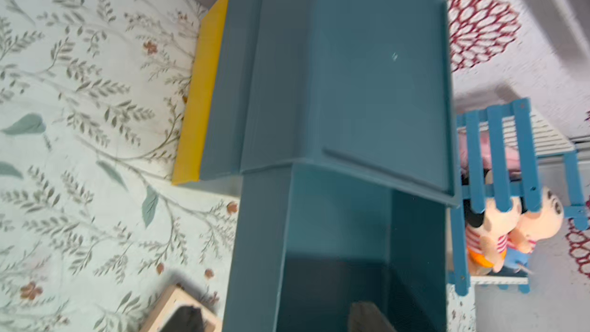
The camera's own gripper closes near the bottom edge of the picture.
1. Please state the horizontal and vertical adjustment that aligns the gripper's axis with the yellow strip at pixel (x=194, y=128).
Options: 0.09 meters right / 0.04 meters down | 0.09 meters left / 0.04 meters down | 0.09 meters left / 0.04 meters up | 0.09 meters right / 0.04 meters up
0.09 meters left / 0.04 meters down
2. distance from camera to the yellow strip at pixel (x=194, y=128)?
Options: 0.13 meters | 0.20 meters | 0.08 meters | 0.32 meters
0.32 meters
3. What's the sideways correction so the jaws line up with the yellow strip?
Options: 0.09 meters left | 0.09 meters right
0.09 meters left
